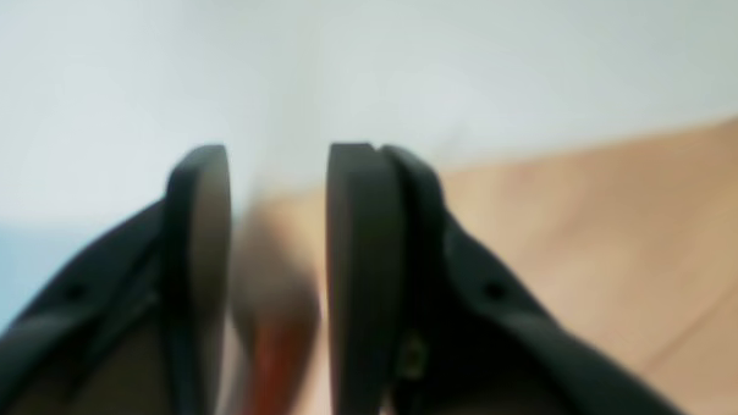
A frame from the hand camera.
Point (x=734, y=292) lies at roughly 0.204 m from the camera.
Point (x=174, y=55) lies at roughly 0.181 m from the camera.
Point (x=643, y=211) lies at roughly 0.202 m from the camera.
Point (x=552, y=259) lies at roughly 0.192 m from the camera.
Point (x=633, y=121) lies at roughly 0.207 m from the camera.
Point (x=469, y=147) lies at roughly 0.194 m from the camera.
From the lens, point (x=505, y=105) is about 0.199 m away.
